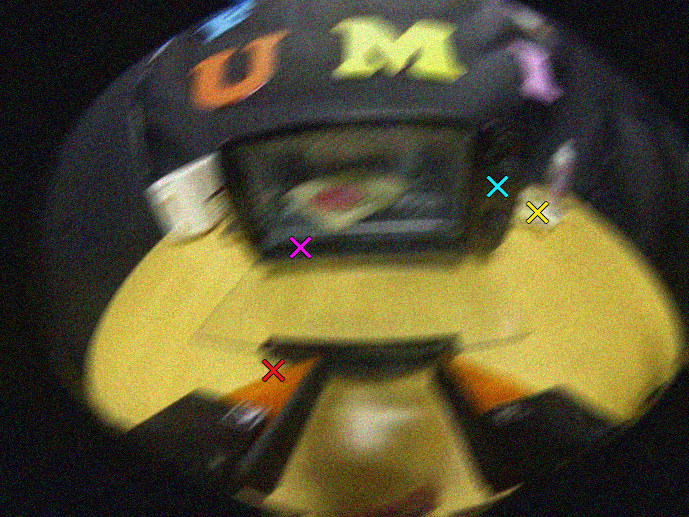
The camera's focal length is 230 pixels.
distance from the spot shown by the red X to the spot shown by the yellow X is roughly 19.7 inches
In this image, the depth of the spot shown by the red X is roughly 7.1 inches.
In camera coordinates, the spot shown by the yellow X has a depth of 12.4 inches.
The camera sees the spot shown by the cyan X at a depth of 7.4 inches.
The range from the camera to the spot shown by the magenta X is 11.3 inches.
